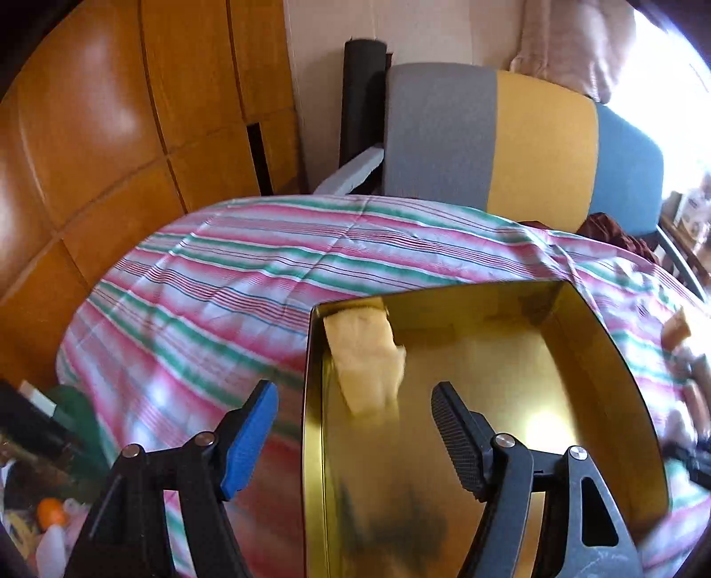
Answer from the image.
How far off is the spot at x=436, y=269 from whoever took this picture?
around 33.4 cm
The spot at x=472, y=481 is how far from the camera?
around 6.5 cm
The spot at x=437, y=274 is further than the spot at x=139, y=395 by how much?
around 10.6 cm
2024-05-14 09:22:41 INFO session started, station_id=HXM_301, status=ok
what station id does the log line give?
the station id is HXM_301.
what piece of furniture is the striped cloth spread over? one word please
table
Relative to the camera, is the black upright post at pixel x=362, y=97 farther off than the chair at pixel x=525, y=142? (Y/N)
Y
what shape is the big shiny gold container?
it's a rectangular, open-topped tray with raised sides.
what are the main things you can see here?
striped tablecloth, gold tray, folded cloth, chair, gripper jaws
